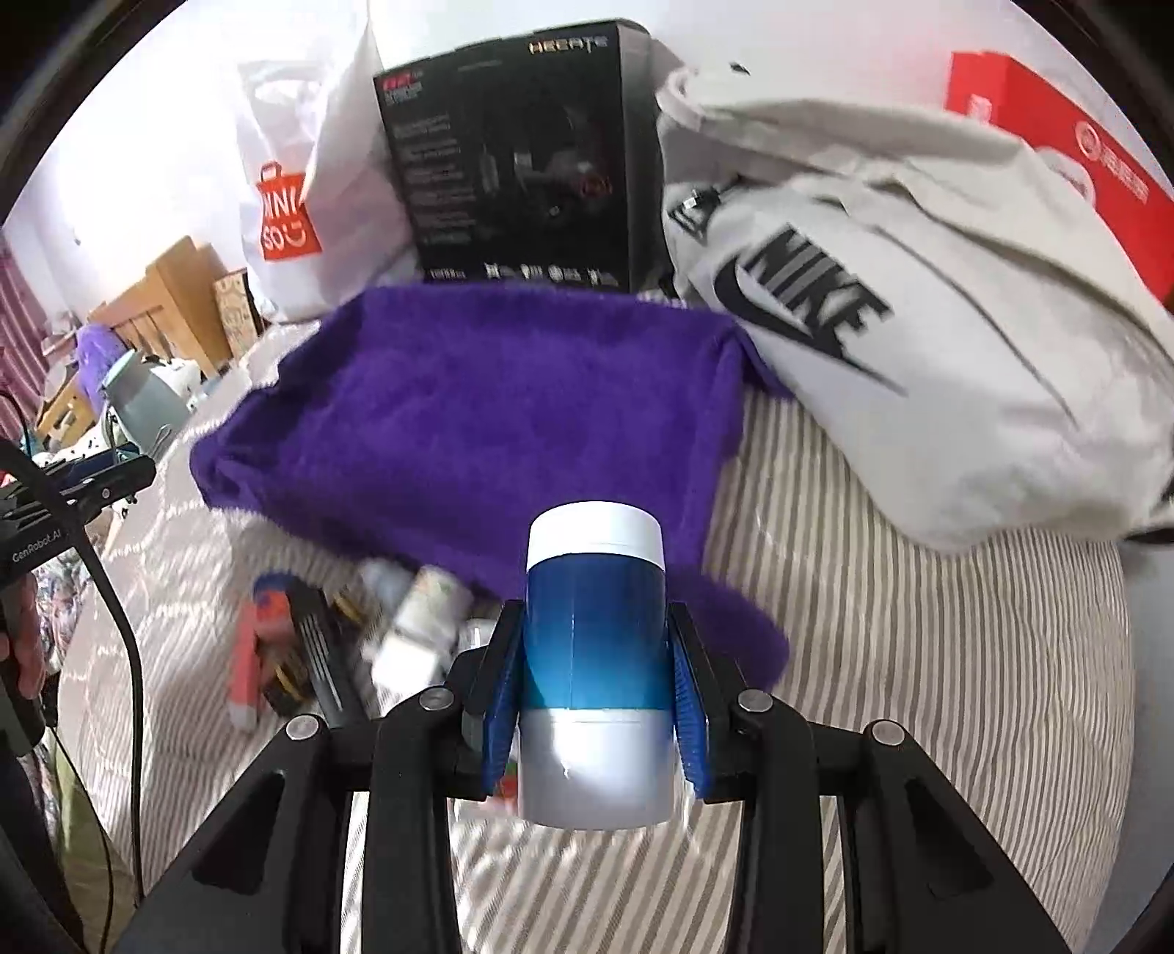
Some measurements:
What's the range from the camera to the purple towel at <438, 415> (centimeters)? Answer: Roughly 28.0 cm from the viewpoint.
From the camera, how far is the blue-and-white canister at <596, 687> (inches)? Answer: 3.2 in or so.
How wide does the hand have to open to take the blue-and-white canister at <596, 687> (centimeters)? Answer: roughly 3.0 cm
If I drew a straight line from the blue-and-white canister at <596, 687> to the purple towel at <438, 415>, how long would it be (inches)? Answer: About 9.5 in apart.
